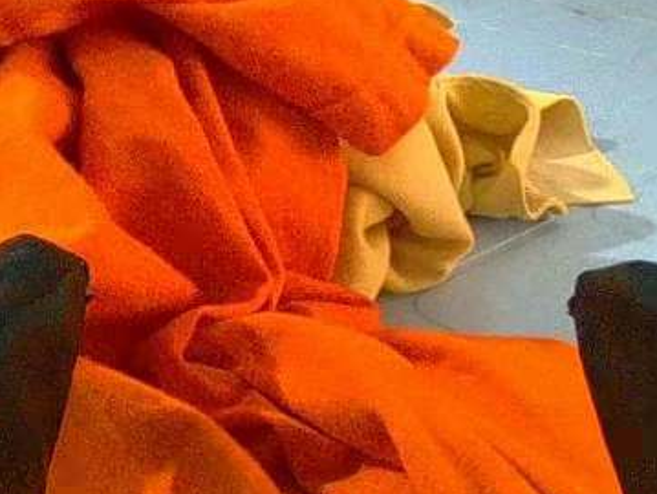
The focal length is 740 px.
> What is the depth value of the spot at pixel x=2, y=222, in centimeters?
12.8 centimeters
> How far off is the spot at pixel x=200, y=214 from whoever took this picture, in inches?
6.3 inches
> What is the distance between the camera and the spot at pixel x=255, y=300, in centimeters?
15.9 centimeters
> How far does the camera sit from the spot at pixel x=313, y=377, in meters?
0.136 meters
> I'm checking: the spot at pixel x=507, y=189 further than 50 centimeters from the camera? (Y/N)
N
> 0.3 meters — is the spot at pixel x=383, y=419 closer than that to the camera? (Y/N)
Y
